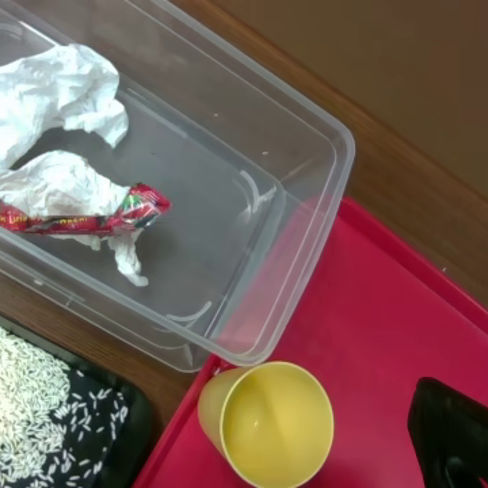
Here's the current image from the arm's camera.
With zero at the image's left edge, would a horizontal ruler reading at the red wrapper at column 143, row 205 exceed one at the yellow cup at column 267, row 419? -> No.
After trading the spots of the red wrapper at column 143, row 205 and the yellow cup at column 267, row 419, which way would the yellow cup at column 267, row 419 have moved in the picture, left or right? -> Left.
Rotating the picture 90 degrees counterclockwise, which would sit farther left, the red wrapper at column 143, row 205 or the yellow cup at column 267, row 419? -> The red wrapper.
